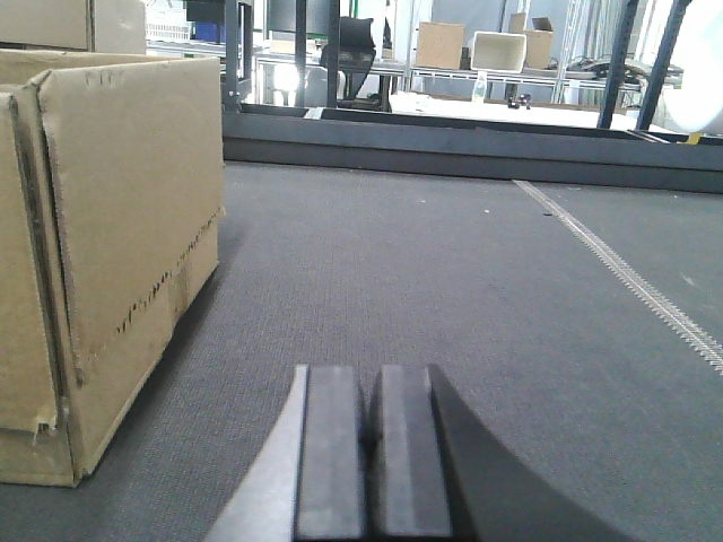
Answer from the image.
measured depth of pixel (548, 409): 38.3 cm
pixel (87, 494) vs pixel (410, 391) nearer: Pixel (410, 391)
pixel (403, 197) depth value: 84.1 cm
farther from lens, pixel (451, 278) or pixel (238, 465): Pixel (451, 278)
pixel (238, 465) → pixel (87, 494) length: 7.5 cm
